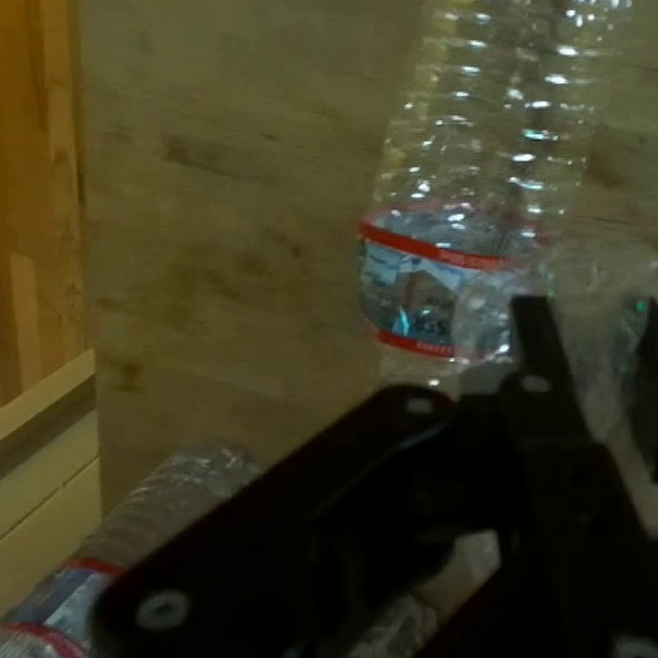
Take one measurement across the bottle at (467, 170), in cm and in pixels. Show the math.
True size: about 6.8 cm
Edge pixels: (384, 146), (569, 201)
Size in pixels = sqrt((569 - 384)^2 + (201 - 146)^2) = 193 px
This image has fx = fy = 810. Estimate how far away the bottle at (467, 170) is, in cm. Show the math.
Distance = focal length * true size / size in pixels = 810 * 6.8 / 193 = 28.5 cm
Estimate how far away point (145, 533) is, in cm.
35.0
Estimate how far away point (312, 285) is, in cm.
36.8
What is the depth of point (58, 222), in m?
1.561
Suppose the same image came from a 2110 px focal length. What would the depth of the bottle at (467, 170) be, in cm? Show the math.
Distance = focal length * true size / size in pixels = 2110 * 6.8 / 193 = 74.3 cm
